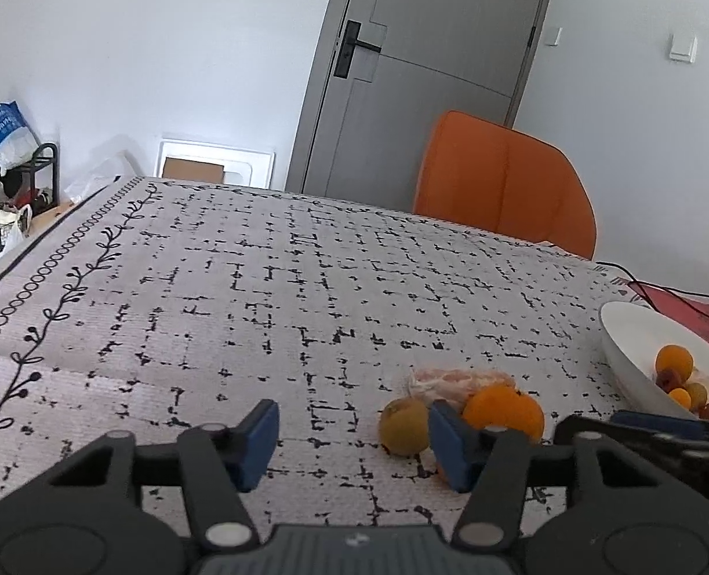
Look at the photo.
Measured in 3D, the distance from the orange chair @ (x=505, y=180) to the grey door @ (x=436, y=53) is 969 mm.
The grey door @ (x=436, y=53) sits 1515 mm from the camera.
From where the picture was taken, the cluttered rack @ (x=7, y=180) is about 1268 mm away.
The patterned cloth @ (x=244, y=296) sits 275 mm from the camera.
